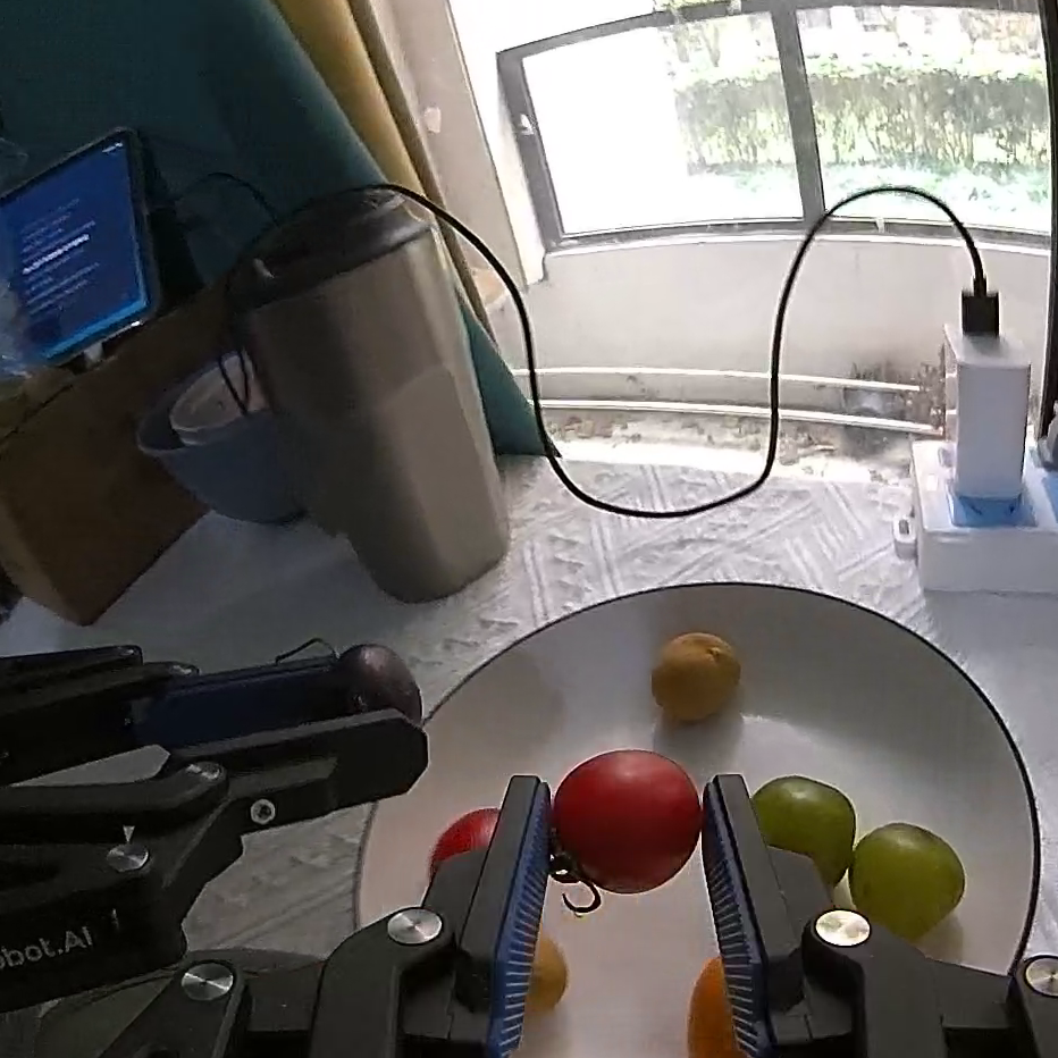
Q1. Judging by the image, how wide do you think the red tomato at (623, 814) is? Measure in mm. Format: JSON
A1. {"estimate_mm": 25}

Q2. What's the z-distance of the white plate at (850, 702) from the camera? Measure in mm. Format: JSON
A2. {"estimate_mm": 201}

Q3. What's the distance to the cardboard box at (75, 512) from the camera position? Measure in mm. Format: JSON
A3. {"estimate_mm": 326}

